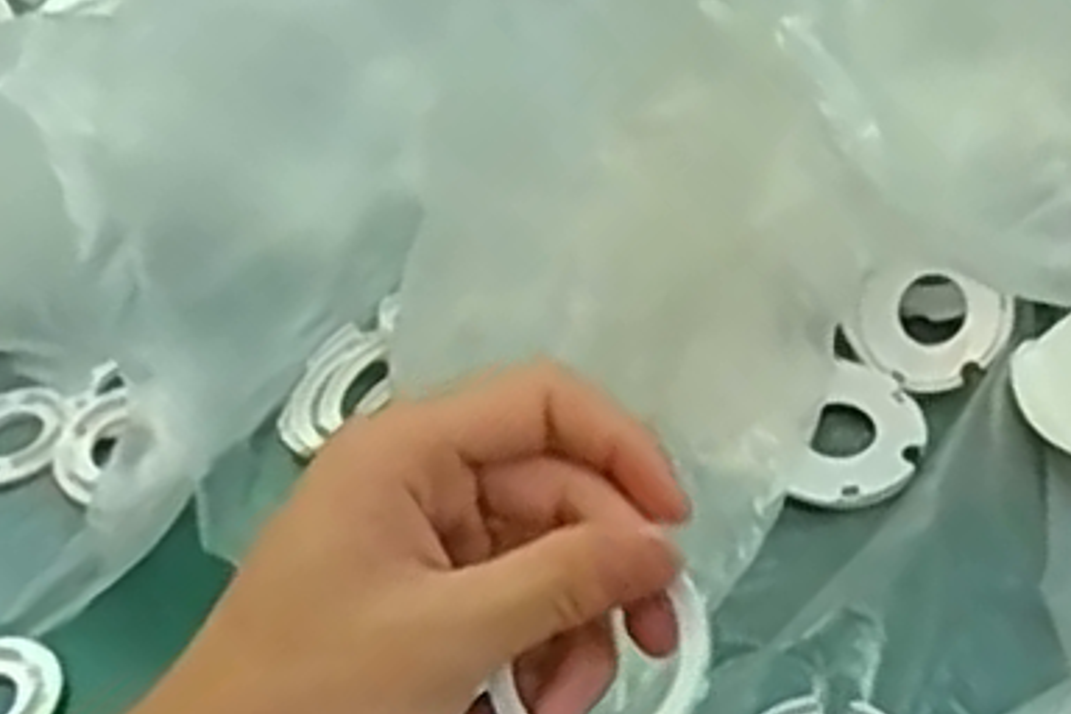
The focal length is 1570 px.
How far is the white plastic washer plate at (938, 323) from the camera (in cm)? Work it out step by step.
Edges: (863, 288), (994, 361)
Real size ≈ 4.9 cm
Size in pixels = √((994 − 863)² + (361 − 288)²) = 150 px
Depth = focal length × real size / size in pixels = 1570 × 4.9 / 150 = 51.3 cm
